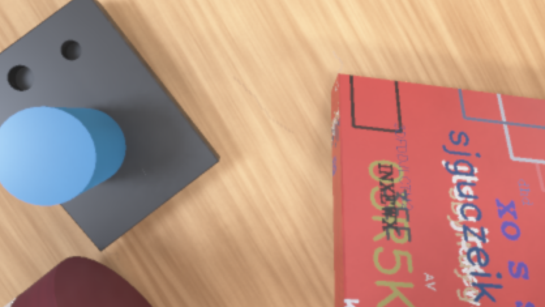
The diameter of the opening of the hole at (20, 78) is 0.8cm.
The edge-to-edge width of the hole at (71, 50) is 0.6cm.
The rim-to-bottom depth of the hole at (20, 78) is 0.6cm.
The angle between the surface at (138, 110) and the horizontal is 0°.
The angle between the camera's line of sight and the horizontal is 83°.
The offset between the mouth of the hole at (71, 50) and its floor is 0.6cm.
